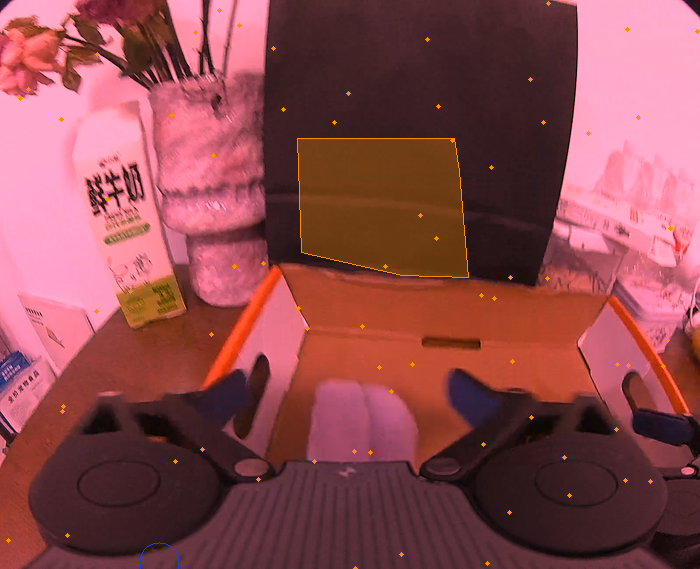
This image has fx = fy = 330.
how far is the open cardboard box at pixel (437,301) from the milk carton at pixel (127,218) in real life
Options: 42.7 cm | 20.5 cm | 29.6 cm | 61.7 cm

29.6 cm

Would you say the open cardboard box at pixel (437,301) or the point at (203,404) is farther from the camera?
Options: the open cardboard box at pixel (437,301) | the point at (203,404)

the open cardboard box at pixel (437,301)

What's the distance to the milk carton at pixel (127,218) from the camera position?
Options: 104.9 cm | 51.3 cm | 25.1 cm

25.1 cm

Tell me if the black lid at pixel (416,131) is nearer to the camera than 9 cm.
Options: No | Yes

No

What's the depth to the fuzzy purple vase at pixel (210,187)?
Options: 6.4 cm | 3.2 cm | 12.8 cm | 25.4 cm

25.4 cm

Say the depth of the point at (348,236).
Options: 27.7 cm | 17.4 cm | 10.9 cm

27.7 cm

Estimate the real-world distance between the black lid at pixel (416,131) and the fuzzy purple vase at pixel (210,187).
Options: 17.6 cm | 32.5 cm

17.6 cm

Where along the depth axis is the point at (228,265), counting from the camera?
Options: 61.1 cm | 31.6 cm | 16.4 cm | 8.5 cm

31.6 cm

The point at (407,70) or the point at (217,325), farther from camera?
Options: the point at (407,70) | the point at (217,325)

the point at (217,325)

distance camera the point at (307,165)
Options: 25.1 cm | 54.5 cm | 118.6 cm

25.1 cm

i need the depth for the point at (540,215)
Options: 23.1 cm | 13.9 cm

23.1 cm

